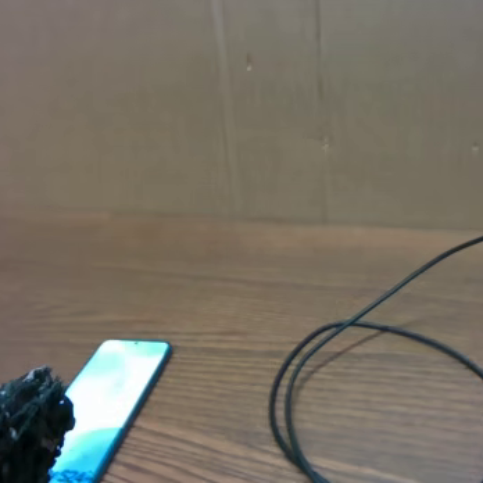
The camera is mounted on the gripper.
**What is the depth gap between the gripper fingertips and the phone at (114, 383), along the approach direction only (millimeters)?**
Roughly 232 mm.

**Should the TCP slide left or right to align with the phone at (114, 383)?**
Left.

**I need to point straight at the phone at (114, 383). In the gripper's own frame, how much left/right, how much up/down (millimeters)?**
Left 155 mm, down 217 mm.

